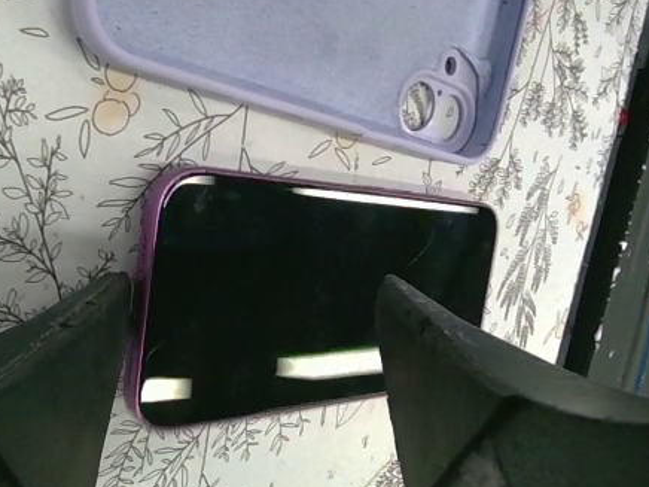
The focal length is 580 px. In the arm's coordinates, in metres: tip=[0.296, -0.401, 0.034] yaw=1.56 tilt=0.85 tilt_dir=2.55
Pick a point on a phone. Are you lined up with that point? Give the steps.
Phone: pixel (261, 271)
Going straight down, the gripper lands at: (222, 275)
Gap right in the image ~ 0.013 m
Gap up in the image ~ -0.001 m
Image right, in the arm's axes = (cos(yaw), sin(yaw)) = (cos(1.56), sin(1.56)) = (0.011, 1.000)
Image up, in the arm's axes = (-sin(yaw), cos(yaw)) = (-1.000, 0.011)
Move = gap right * image right + gap up * image up = 0.013 * (0.011, 1.000) + (-0.001) * (-1.000, 0.011) = (0.001, 0.013) m
New position = tip + move = (0.296, -0.401) + (0.001, 0.013) = (0.297, -0.388) m
Length of the move = sqrt(0.001**2 + 0.013**2) = 0.013 m
Lined up (within 0.02 m)? 0.013 < 0.02, so yes
